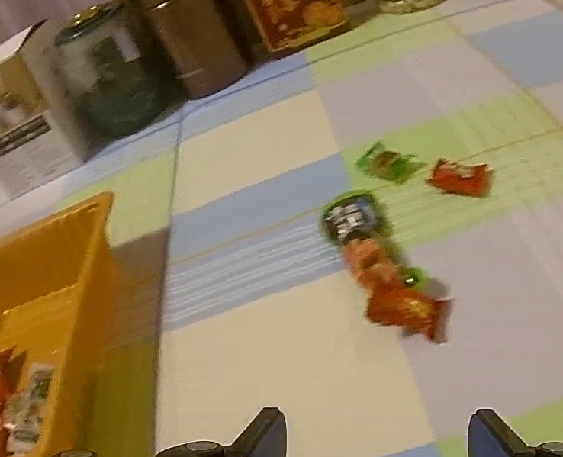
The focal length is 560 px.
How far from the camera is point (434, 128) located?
47.3 cm

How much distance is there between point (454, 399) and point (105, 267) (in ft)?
0.99

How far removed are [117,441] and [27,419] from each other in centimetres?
6.7

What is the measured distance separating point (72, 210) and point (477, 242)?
349mm

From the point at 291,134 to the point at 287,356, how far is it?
0.888 ft

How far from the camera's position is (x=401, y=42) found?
62.3cm

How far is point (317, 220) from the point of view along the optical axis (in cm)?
44.4

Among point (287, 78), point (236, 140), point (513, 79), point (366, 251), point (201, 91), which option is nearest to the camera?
point (366, 251)

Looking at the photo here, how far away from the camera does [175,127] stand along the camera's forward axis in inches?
27.47

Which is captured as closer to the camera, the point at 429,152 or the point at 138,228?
the point at 429,152

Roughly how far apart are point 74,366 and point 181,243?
166 millimetres

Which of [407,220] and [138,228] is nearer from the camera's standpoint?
[407,220]

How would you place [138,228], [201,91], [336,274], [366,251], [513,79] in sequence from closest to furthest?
1. [366,251]
2. [336,274]
3. [513,79]
4. [138,228]
5. [201,91]

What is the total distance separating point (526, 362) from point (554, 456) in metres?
0.21

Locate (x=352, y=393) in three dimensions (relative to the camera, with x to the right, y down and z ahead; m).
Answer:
(0.039, 0.094, 0.313)

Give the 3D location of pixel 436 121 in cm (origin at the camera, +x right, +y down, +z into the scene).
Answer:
(13.3, -9.5, 47.9)

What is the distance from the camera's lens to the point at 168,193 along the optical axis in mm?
579

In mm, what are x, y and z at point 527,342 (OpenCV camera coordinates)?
(134, 62, 286)

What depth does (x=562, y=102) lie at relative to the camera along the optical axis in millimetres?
433

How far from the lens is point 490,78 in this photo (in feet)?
1.64

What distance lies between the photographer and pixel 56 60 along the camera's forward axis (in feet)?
2.27

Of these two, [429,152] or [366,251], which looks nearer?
[366,251]

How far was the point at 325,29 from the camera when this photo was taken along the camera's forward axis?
0.69 meters
